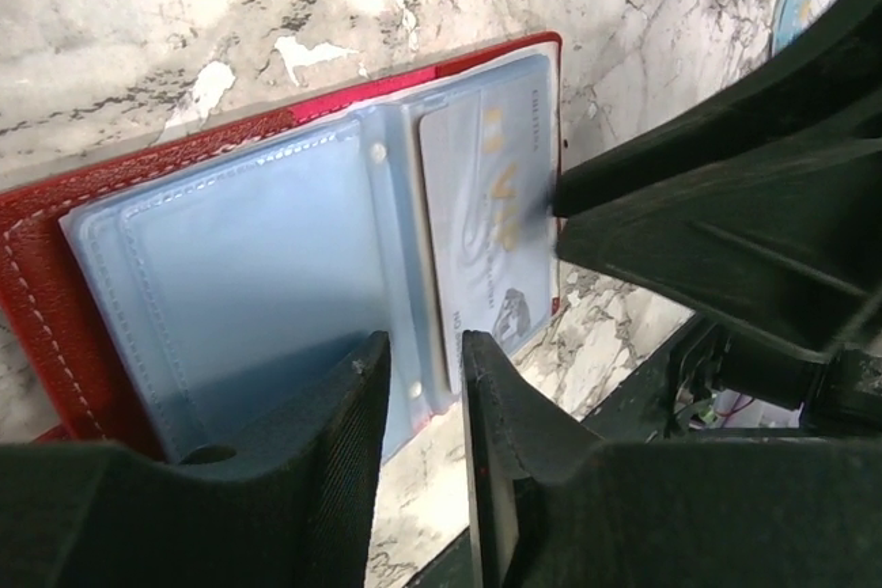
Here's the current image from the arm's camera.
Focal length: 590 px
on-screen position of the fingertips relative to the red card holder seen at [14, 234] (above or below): below
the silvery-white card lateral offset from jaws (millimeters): 16 to the right
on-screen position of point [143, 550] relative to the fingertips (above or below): below
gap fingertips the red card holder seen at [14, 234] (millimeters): 88
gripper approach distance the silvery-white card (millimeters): 47
